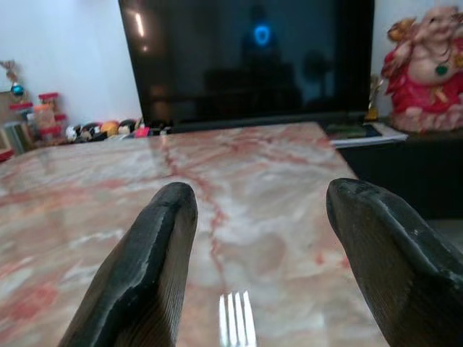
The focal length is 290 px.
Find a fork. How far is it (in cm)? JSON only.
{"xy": [237, 318], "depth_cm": 22.6}
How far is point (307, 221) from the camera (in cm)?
34.3
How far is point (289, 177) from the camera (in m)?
0.471
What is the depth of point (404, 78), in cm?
120.4
